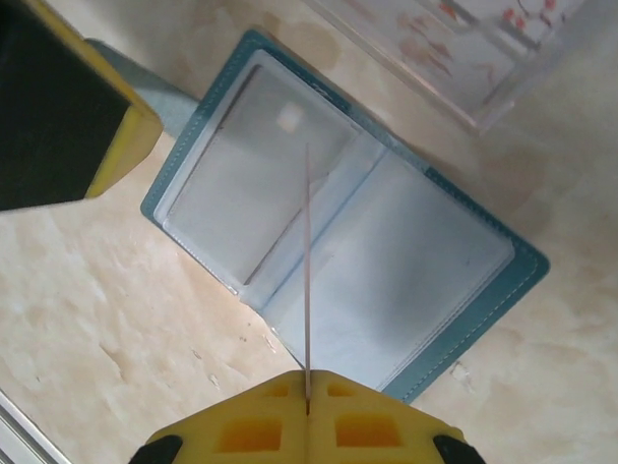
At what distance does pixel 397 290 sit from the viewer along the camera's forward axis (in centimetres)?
15.8

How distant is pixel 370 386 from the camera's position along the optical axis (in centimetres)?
16.2

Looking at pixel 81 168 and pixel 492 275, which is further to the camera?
pixel 492 275

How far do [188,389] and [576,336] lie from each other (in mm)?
189

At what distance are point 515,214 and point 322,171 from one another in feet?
0.264

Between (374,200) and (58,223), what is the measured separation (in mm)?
177

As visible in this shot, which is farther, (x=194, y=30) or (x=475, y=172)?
(x=194, y=30)

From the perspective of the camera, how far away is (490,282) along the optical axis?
14.6 cm

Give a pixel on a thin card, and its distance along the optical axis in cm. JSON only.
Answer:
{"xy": [307, 267], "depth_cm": 17.3}

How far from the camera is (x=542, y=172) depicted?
157 mm

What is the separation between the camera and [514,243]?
146 millimetres

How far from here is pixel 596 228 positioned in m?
0.155

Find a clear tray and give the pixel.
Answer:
(510, 53)

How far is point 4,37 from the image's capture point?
0.088 meters

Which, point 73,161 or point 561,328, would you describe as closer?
point 73,161

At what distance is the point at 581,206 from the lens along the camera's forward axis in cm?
15.5

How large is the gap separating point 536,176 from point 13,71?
17.2 cm

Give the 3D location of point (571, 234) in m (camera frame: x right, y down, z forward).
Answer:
(0.104, 0.001, 0.157)

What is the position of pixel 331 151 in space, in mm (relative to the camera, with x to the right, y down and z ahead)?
(9, -33, 167)
